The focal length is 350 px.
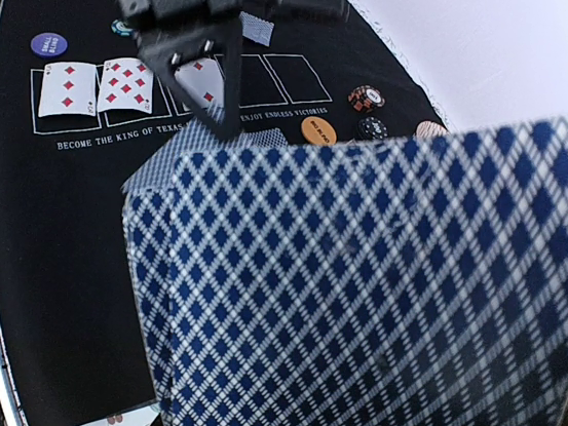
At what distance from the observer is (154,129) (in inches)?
13.11

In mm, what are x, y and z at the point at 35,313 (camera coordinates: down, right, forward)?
(75, -182, 205)

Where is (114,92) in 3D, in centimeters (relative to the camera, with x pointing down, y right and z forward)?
(-12.7, -17.8, 32.5)

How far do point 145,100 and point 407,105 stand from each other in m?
0.423

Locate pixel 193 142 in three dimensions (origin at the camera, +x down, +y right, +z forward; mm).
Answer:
(-46, -58, 217)

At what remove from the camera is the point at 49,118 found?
0.280 metres

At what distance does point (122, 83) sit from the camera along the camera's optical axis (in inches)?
13.12

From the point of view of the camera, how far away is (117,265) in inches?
10.30

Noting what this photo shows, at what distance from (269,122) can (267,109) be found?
0.021m

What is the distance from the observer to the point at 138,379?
230mm

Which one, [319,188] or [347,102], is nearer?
[319,188]

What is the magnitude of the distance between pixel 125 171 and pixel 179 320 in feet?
0.938

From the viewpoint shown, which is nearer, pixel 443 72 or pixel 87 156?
pixel 87 156

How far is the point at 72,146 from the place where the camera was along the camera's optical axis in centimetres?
28.4

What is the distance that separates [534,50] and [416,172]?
2.026 ft

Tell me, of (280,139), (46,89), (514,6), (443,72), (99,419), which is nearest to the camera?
(99,419)

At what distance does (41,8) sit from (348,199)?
510 mm

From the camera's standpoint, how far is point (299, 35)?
523 mm

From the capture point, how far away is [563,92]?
1.359 ft

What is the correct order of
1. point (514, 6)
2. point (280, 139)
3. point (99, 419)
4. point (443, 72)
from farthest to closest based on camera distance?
point (443, 72)
point (514, 6)
point (280, 139)
point (99, 419)

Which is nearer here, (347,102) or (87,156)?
(87,156)

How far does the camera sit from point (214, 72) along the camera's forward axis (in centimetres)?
26.3

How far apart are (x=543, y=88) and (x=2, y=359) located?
2.452 ft
